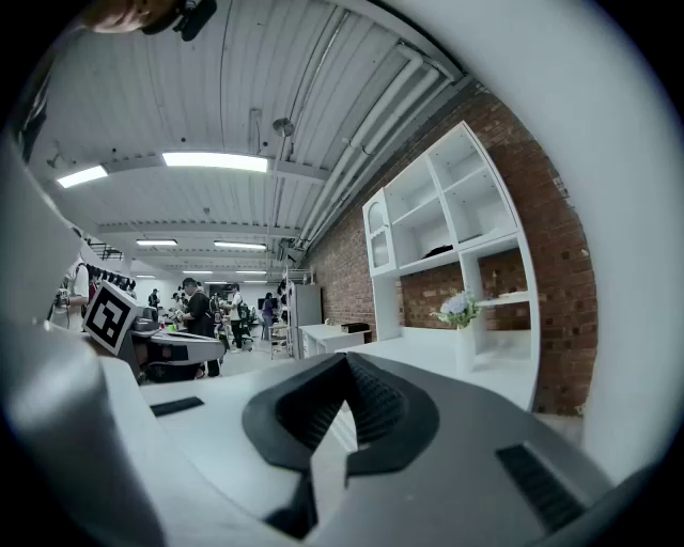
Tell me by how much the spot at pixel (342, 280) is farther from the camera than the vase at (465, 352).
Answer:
Around 6.2 feet
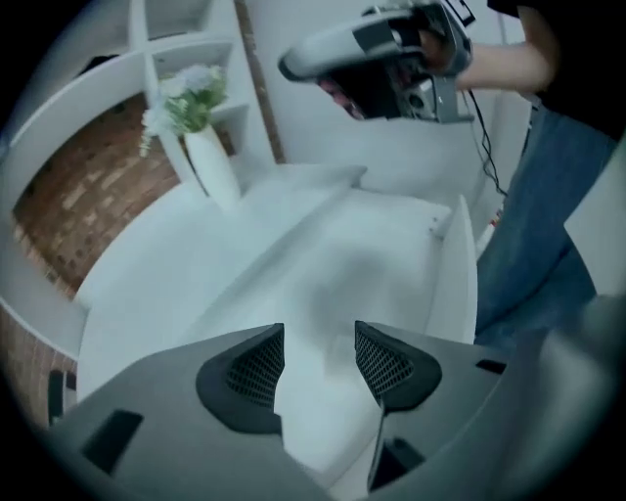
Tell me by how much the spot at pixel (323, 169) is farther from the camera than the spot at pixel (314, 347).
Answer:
Around 0.6 feet
